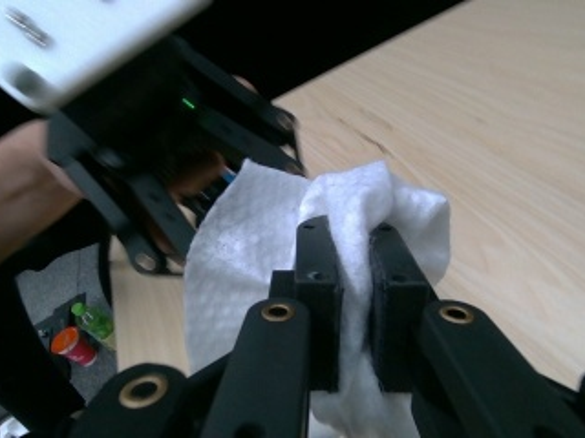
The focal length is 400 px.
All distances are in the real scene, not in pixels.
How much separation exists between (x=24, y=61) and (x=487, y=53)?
433mm

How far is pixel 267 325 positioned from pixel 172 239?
101 mm

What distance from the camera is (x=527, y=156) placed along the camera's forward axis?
0.951 feet

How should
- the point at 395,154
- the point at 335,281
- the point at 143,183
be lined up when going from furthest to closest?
1. the point at 395,154
2. the point at 143,183
3. the point at 335,281

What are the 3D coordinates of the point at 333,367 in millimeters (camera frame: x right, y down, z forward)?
(8, 29, 78)

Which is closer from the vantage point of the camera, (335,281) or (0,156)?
(335,281)

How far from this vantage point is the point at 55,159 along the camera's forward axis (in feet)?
0.507

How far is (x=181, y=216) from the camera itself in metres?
0.158

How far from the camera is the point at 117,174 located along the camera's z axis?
15.6cm

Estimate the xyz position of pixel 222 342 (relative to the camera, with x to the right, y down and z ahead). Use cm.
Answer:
(-2.1, 3.7, 11.9)

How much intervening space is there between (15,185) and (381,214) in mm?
208

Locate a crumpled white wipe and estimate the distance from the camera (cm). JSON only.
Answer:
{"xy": [328, 214], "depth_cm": 10.1}

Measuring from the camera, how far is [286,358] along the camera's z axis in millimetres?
58

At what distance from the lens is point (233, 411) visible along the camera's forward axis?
0.049m

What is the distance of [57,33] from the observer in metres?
0.107

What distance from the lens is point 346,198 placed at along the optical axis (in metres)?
0.097

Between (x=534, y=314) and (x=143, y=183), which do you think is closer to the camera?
(x=143, y=183)

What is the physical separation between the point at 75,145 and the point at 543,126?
0.323 m
